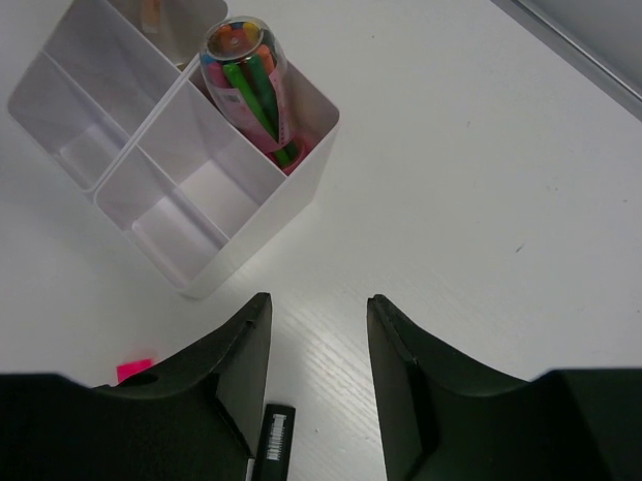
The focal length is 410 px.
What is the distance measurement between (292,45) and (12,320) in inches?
13.66

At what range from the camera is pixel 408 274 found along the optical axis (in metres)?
0.363

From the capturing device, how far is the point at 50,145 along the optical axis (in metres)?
0.341

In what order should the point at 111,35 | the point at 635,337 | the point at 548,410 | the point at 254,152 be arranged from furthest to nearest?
1. the point at 635,337
2. the point at 111,35
3. the point at 254,152
4. the point at 548,410

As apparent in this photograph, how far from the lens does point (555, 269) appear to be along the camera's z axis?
1.247ft

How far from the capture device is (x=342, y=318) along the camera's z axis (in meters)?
0.347

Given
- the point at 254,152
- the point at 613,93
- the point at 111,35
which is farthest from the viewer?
the point at 613,93

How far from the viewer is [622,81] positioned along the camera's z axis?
1.491 ft

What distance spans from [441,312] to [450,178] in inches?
5.10

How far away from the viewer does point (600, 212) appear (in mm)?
400

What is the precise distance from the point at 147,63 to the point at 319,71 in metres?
0.169

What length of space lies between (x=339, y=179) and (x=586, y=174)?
257 millimetres

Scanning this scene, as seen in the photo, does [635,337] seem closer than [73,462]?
No

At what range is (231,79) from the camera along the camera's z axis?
0.736ft

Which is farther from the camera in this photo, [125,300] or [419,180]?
[419,180]

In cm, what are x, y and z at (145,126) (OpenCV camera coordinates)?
(-11.5, -7.5, 26.7)

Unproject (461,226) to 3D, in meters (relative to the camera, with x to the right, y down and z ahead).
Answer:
(0.132, -0.013, 0.380)

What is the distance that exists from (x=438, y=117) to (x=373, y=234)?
143 mm

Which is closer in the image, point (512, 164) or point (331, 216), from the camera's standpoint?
point (331, 216)

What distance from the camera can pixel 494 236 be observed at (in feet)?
1.251

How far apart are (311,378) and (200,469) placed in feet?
0.913

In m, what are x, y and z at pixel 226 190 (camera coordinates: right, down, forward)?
(-0.083, -0.044, 0.360)

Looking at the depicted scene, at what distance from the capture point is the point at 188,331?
1.086ft
